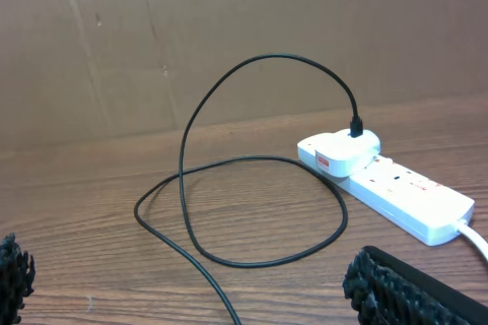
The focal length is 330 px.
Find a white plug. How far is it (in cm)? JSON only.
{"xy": [417, 203], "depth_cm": 31.4}
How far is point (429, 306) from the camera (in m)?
0.067
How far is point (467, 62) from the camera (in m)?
0.533
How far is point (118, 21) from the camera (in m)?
0.588
